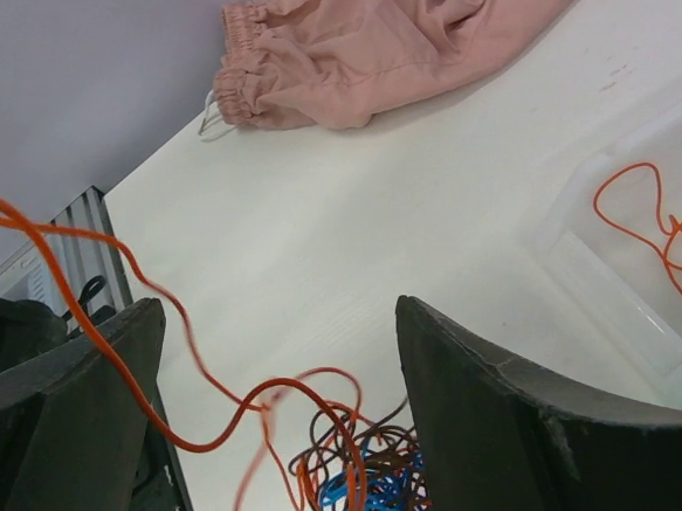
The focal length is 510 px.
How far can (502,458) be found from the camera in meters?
0.080

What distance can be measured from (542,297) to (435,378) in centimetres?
26.3

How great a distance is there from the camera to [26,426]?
65 mm

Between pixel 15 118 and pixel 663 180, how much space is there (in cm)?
62.3

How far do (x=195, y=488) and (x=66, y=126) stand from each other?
45.3 centimetres

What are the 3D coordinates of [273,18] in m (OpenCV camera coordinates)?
(-0.081, -0.280, 0.584)

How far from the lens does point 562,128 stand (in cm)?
40.2

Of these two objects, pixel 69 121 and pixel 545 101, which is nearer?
pixel 545 101

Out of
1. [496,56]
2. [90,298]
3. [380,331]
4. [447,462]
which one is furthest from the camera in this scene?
[90,298]

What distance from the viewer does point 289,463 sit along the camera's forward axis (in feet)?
1.199

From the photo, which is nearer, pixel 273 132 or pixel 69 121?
pixel 273 132

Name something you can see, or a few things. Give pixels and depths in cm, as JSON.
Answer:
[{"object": "pink cloth", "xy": [397, 25], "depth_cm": 45.0}]

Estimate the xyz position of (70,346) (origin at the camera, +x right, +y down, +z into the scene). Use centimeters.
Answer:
(-5.5, 1.9, 9.7)

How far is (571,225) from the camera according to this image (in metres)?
0.313

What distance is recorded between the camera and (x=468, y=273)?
0.379 m

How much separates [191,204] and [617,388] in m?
0.420

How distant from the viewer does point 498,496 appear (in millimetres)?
81

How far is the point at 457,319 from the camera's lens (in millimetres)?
367
